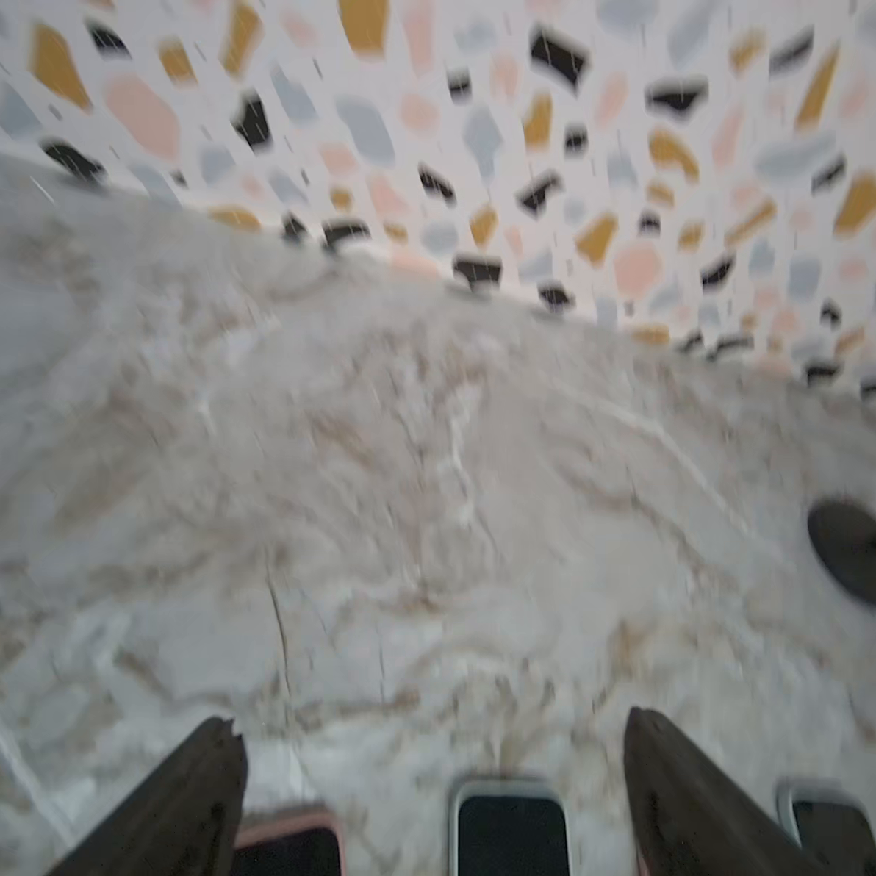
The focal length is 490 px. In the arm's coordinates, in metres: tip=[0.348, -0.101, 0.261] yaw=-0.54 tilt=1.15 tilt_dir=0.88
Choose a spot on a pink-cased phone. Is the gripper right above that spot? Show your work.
Pink-cased phone: at (285, 848)
Going straight down, the gripper lands at: (293, 818)
Offset right in the picture: about -0.002 m
Offset up in the picture: about -0.013 m
Picture right, in the arm's axes = (cos(yaw), sin(yaw)) = (cos(-0.54), sin(-0.54)) = (0.858, -0.514)
Picture up, in the arm's axes = (-sin(yaw), cos(yaw)) = (0.514, 0.858)
Move = offset right * picture right + offset up * picture up = -0.002 * (0.858, -0.514) + (-0.013) * (0.514, 0.858) = (-0.008, -0.010) m
New position = tip + move = (0.348, -0.101) + (-0.008, -0.010) = (0.340, -0.111) m
Length of the move = sqrt((-0.008)^2 + (-0.010)^2) = 0.013 m
Lined up (within 0.02 m)? 0.013 < 0.02, so yes
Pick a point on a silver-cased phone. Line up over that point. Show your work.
Silver-cased phone: at (511, 832)
Going straight down, the gripper lands at: (293, 818)
Offset right in the picture: about 0.128 m
Offset up in the picture: about -0.005 m
Picture right, in the arm's axes = (cos(yaw), sin(yaw)) = (cos(-0.54), sin(-0.54)) = (0.858, -0.514)
Picture up, in the arm's axes = (-sin(yaw), cos(yaw)) = (0.514, 0.858)
Move = offset right * picture right + offset up * picture up = 0.128 * (0.858, -0.514) + (-0.005) * (0.514, 0.858) = (0.107, -0.070) m
New position = tip + move = (0.348, -0.101) + (0.107, -0.070) = (0.455, -0.171) m
Length of the move = sqrt(0.107^2 + (-0.070)^2) = 0.128 m
Already lined up (within 0.02 m)? 0.128 >= 0.02, so no
